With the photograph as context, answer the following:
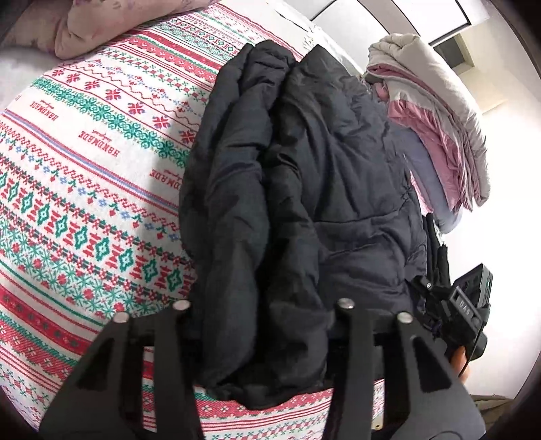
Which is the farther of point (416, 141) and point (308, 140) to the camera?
point (416, 141)

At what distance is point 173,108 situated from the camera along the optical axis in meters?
0.172

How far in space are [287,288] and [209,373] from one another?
2.02 inches

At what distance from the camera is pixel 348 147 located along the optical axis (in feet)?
0.500

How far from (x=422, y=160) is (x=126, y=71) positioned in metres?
0.961

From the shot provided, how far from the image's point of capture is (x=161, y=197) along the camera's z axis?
14.4 cm

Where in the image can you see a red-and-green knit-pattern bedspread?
(84, 176)

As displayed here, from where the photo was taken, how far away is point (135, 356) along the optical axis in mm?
56

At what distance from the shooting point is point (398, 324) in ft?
0.210

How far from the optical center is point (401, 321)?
65mm

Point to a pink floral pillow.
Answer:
(112, 26)

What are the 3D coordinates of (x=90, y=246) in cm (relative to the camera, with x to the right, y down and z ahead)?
(-11.5, 2.2, 10.1)

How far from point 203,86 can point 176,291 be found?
21.5 centimetres

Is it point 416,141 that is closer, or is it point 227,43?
point 227,43

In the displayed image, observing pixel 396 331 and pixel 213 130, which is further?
pixel 213 130

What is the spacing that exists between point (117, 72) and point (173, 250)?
0.196m

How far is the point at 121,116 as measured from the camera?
13.6 centimetres

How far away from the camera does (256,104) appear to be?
5.51 inches

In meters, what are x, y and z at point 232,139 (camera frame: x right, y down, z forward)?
(-0.019, -0.047, 0.124)
